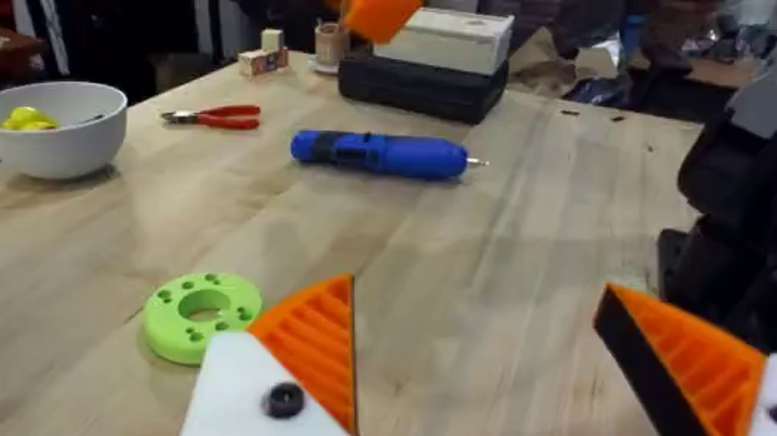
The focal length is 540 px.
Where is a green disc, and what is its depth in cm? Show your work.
Location: (203, 304)
Edges: (151, 348), (240, 277)
Span in pixels = √((240 − 151)² + (348 − 277)²) = 114 px
Actual span ≈ 8.7 cm
Distance from the camera = focal length × actual span / span in pixels = 540 × 8.7 / 114 = 41.2 cm
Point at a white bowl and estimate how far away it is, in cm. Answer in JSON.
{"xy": [55, 154], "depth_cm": 54.3}
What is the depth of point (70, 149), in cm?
54.4
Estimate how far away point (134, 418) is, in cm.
34.4
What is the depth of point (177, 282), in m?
0.425
